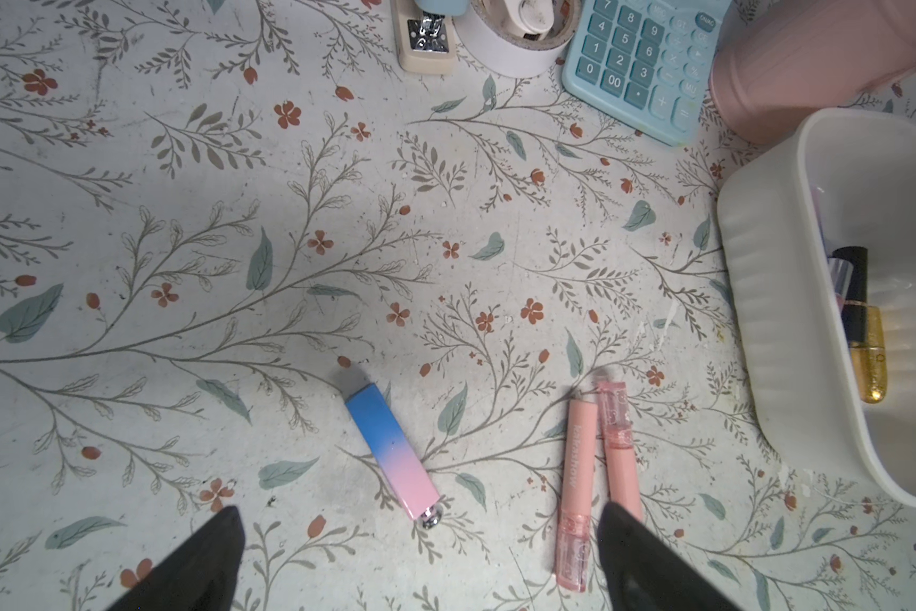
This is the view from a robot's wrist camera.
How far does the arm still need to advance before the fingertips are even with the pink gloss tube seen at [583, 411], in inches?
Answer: 4.5 in from the fingertips.
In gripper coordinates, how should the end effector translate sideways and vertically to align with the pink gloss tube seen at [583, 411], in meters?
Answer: Move 0.104 m right and 0.062 m down.
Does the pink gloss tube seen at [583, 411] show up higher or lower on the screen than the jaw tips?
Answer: The pink gloss tube seen at [583, 411] is higher in the camera image.
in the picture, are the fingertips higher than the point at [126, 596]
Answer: Yes.
